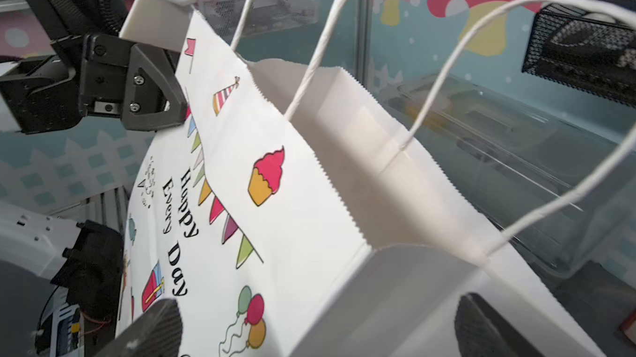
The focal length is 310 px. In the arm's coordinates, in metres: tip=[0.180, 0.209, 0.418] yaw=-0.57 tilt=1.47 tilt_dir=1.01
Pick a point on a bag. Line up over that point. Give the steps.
Bag: pixel (305, 230)
Spot straight below the gripper: (317, 325)
Error right in the picture ≈ -0.004 m
Error up in the picture ≈ 0.019 m
Picture right, in the arm's axes = (cos(yaw), sin(yaw)) = (cos(-0.57), sin(-0.57)) = (0.842, -0.540)
Picture up, in the arm's axes = (-sin(yaw), cos(yaw)) = (0.540, 0.842)
Move = error right * picture right + error up * picture up = -0.004 * (0.842, -0.540) + 0.019 * (0.540, 0.842) = (0.007, 0.018) m
Goal = tip + move = (0.180, 0.209) + (0.007, 0.018) = (0.187, 0.227) m
Length of the move = sqrt(0.007^2 + 0.018^2) = 0.019 m
Already lined up (within 0.02 m)? 0.019 < 0.02, so yes
